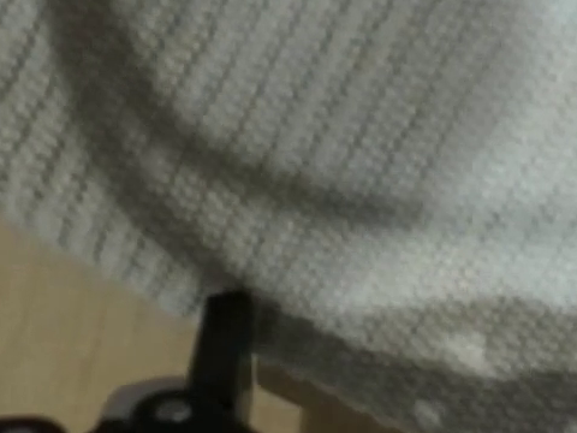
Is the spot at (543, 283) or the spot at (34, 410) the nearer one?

the spot at (543, 283)

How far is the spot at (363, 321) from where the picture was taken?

15.6 cm

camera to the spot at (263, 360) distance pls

16.3 cm

